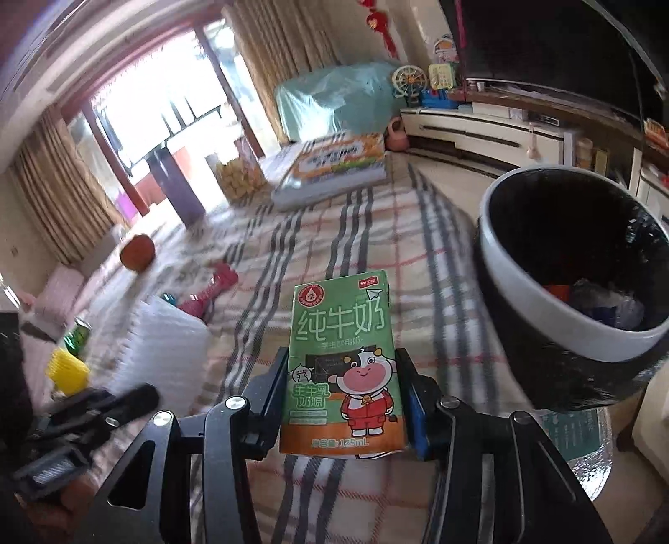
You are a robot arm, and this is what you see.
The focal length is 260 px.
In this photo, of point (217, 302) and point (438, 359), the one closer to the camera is point (438, 359).
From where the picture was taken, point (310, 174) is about 0.338 m away.
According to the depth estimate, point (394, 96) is 1.428 m from the camera.
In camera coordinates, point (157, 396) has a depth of 0.116 m.
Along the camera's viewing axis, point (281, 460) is 0.118 m out.
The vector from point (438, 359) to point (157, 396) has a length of 0.167 m.
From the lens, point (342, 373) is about 0.094 m away.
